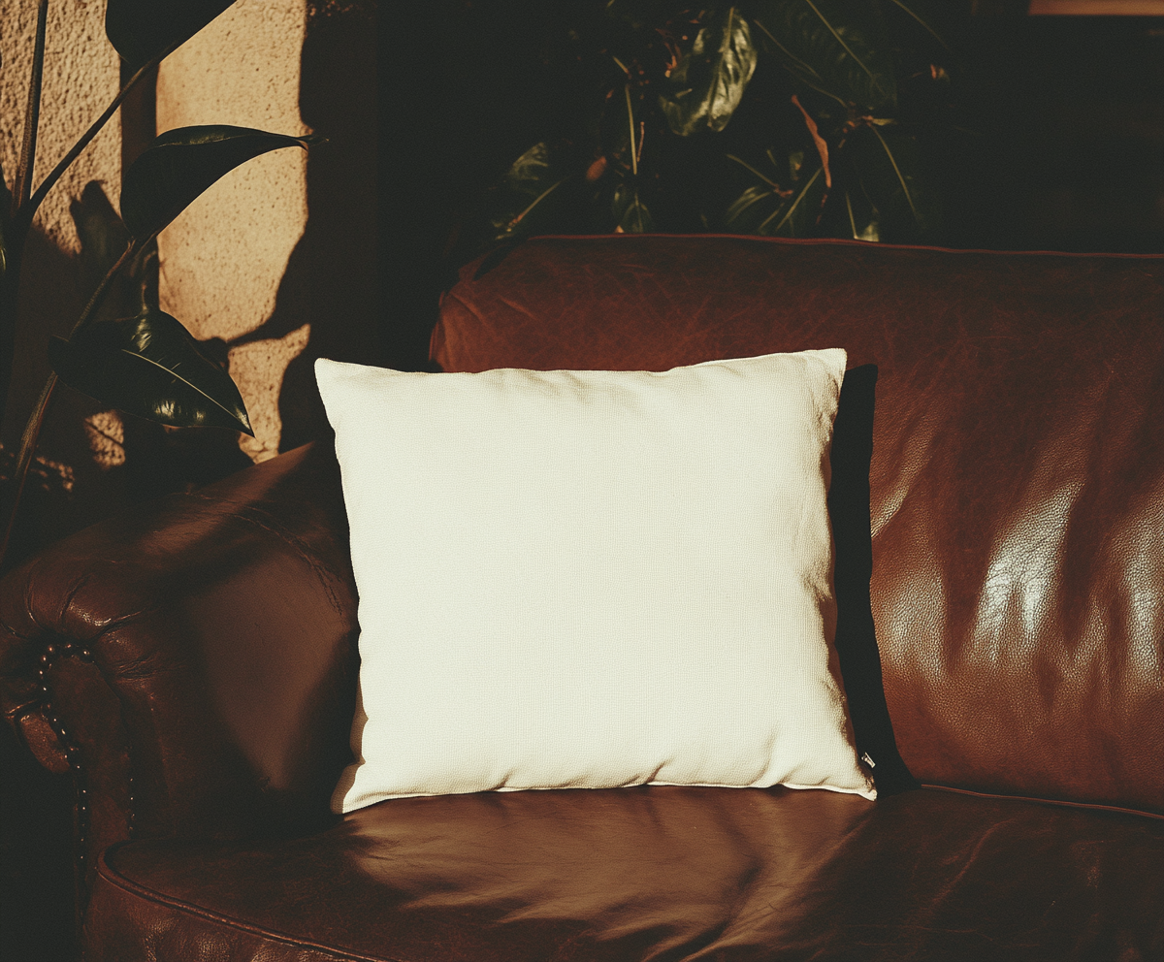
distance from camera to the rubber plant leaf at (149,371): 4.3 feet
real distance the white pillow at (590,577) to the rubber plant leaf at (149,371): 1.4 feet
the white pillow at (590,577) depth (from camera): 4.1 feet
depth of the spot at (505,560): 4.1 feet
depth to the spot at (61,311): 5.5 feet
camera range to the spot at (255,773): 3.9 feet
